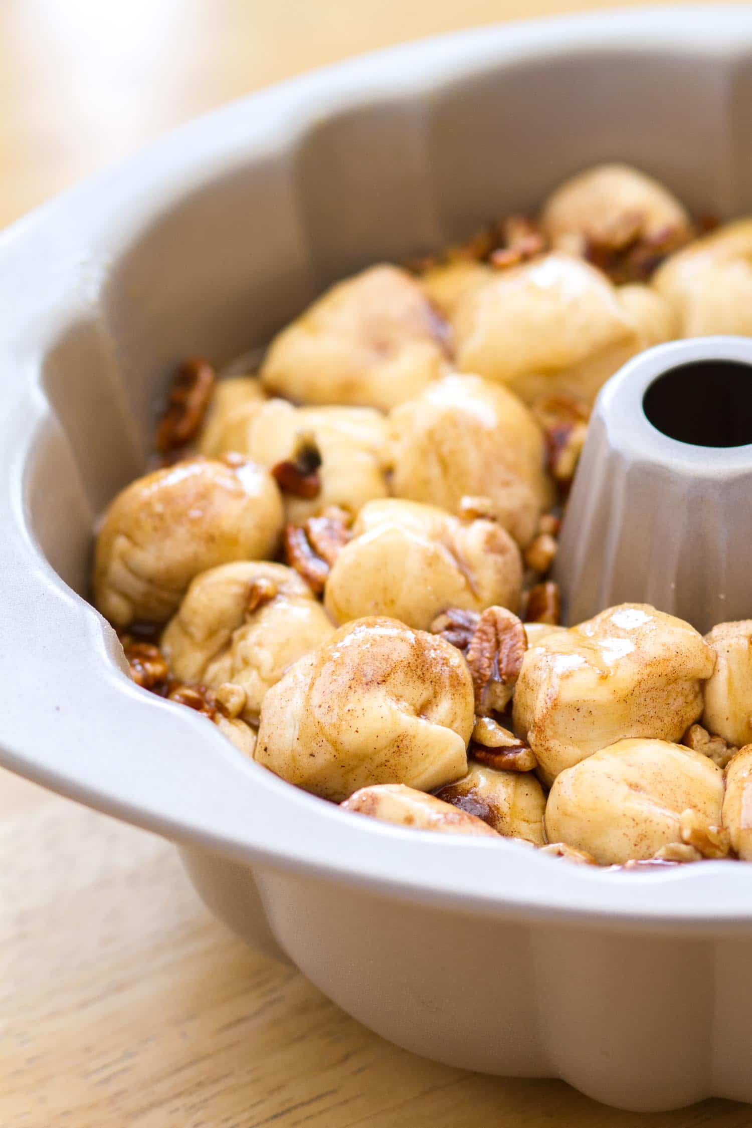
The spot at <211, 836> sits 272 mm from the camera.
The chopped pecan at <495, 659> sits 321 mm from the camera.
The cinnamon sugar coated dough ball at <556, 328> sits 369 mm from the camera.
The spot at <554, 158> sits 440 mm from the camera.
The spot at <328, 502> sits 359 mm from the camera.
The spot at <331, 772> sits 303 mm from the camera.
